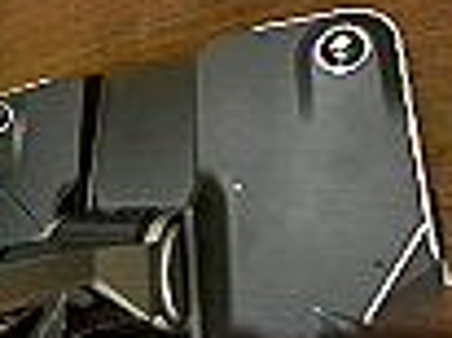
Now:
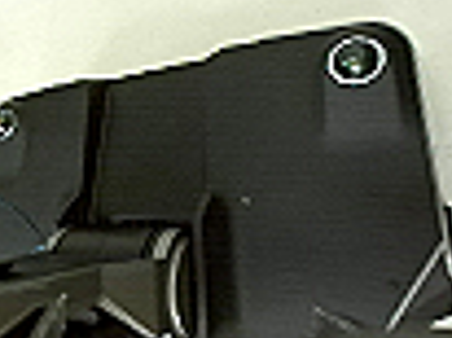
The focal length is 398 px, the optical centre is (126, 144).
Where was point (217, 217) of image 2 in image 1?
[209, 203]
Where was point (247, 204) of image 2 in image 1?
[239, 190]
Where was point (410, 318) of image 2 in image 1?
[393, 299]
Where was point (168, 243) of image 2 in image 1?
[160, 229]
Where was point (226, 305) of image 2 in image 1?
[217, 287]
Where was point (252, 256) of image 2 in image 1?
[243, 240]
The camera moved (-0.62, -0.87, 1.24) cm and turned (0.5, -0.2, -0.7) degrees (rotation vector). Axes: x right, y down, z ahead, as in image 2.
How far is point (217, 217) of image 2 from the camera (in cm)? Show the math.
Same point in image 1: (209, 203)
Lens distortion: small
Corrected for the turn = (209, 203) rotated by (-0.5, 0.2, 0.7) degrees = (210, 208)
Parallax in y = 208 - 217 = -9 px, too small to triangulate
Depth by eye ≈ 46.4 cm
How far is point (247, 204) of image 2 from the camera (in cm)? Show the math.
Same point in image 1: (239, 190)
Lens distortion: small
Corrected for the turn = (239, 190) rotated by (-0.5, 0.2, 0.7) degrees = (240, 195)
Parallax in y = 195 - 204 = -9 px, too small to triangulate
Depth by eye ≈ 45.4 cm
